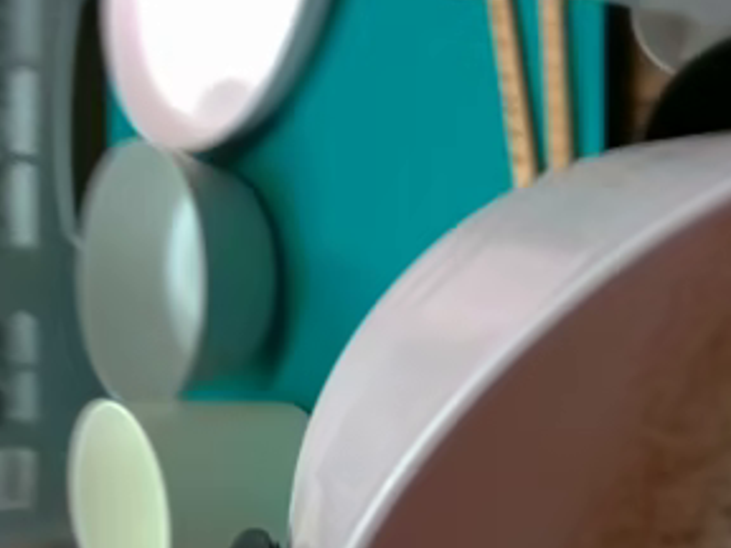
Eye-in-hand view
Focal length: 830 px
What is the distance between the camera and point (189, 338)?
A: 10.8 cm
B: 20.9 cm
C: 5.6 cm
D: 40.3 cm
D: 40.3 cm
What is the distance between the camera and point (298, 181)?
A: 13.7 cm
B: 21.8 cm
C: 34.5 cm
C: 34.5 cm
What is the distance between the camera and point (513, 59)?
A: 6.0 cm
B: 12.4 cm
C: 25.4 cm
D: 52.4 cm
C: 25.4 cm
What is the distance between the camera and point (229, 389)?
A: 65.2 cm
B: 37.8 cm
B: 37.8 cm
